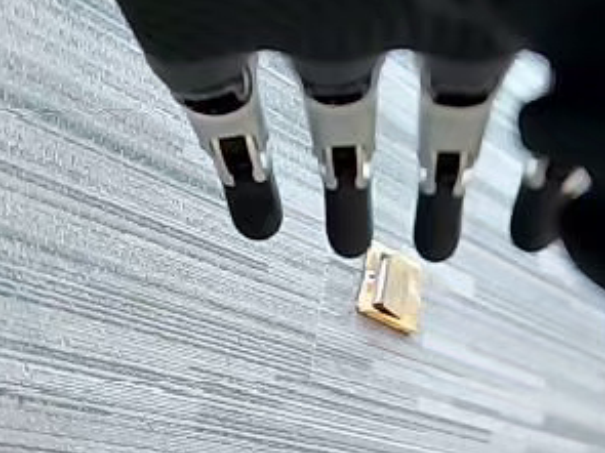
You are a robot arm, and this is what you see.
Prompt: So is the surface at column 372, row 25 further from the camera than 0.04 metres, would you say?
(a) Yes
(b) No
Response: a

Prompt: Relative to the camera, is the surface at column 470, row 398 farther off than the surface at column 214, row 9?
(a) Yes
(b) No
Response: a

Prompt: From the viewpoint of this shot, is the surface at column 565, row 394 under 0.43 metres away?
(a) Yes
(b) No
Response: b

